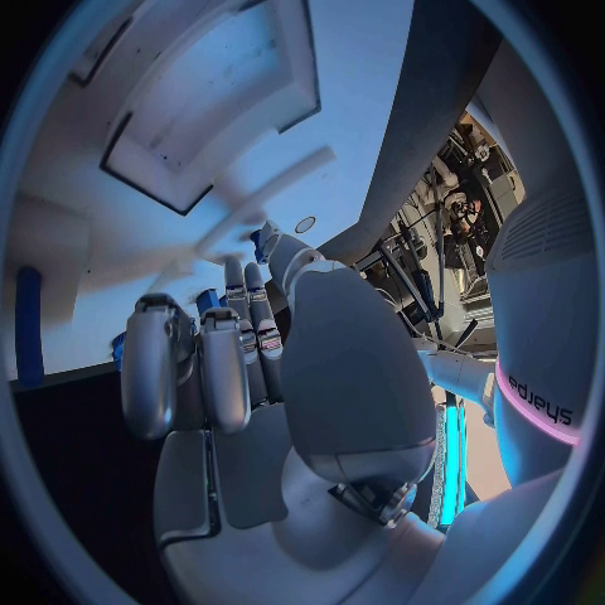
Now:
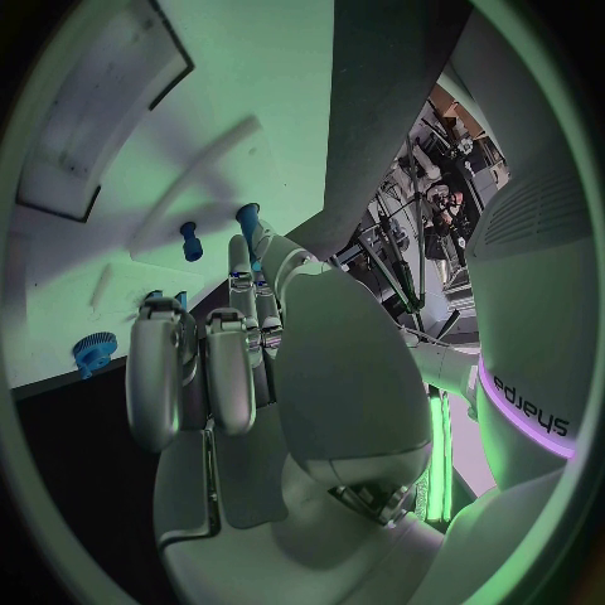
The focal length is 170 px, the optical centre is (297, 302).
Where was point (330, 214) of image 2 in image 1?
[361, 226]
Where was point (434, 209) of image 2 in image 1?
[451, 217]
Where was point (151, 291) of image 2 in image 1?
[207, 290]
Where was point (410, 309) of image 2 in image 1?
[429, 317]
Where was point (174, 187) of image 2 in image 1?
[257, 197]
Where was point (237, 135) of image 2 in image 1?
[315, 160]
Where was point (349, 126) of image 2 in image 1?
[391, 154]
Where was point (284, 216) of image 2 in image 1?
[328, 227]
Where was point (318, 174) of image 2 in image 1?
[361, 193]
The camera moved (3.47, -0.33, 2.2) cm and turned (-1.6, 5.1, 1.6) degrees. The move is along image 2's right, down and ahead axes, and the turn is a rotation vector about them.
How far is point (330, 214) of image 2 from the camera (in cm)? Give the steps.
Match in image 1: (361, 226)
Lens distortion: too large to triangulate
Depth: about 27.5 cm
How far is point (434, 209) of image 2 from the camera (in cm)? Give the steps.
Match in image 1: (451, 217)
Lens distortion: too large to triangulate
Depth: about 201.9 cm
